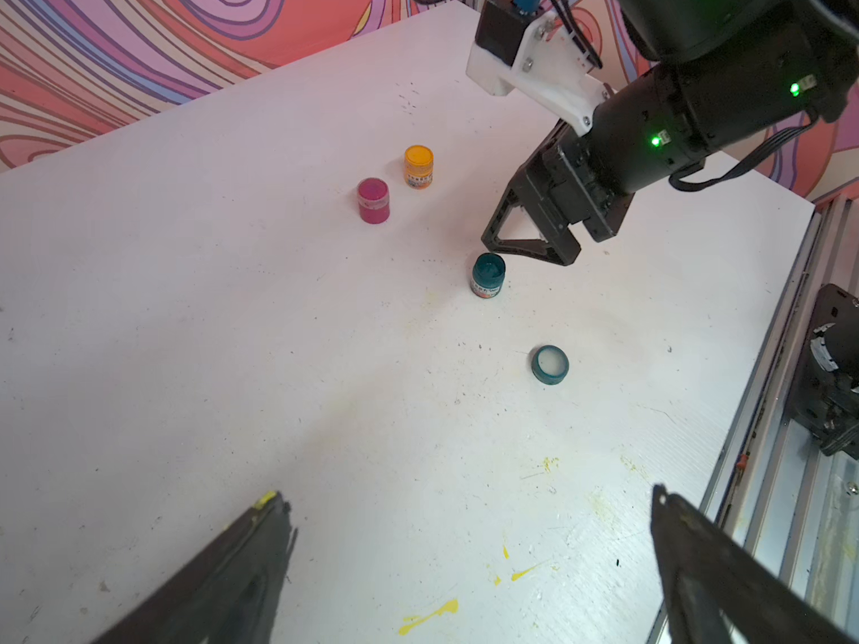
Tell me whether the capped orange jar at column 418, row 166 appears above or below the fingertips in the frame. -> above
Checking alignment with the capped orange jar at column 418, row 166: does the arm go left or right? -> left
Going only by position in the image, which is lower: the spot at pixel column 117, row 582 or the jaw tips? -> the spot at pixel column 117, row 582
